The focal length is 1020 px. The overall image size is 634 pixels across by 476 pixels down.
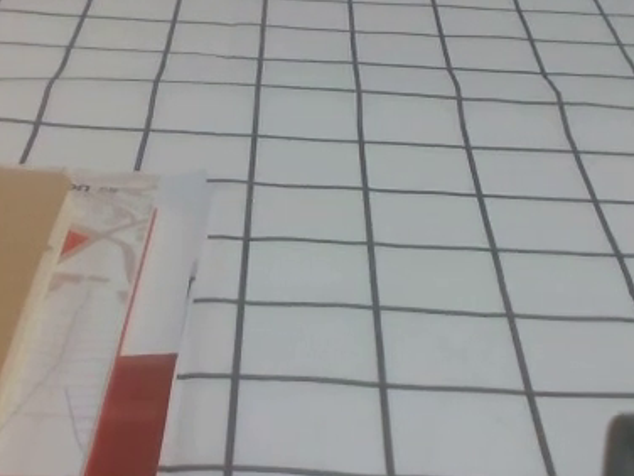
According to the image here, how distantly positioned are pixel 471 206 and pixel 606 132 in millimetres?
94

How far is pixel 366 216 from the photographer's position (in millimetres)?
395

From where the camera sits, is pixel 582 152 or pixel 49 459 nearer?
pixel 49 459

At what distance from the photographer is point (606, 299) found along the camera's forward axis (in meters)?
0.361

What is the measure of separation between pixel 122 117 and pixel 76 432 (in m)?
0.198

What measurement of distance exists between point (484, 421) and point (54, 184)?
0.171 m

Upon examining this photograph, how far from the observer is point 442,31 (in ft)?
1.773

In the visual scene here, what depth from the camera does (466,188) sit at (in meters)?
0.417

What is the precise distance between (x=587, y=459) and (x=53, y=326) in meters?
0.166

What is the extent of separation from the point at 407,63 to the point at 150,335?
23.7 centimetres

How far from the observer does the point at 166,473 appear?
28.2 cm

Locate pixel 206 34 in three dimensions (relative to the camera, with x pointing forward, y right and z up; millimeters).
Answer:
(520, -56, 102)

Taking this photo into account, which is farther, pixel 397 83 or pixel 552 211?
pixel 397 83

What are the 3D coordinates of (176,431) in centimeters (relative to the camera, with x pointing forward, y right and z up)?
(29.5, -4.1, -5.7)

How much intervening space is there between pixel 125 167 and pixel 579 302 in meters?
0.184

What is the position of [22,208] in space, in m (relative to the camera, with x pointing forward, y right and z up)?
(0.349, -0.101, 0.010)

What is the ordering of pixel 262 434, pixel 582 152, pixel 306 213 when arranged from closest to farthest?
pixel 262 434
pixel 306 213
pixel 582 152

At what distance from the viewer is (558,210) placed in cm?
40.7

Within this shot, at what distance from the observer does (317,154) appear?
431mm

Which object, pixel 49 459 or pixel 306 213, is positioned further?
pixel 306 213

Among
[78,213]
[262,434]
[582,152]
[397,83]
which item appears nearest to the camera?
[262,434]

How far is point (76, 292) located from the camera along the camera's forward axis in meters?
0.330

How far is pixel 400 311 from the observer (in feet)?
1.143
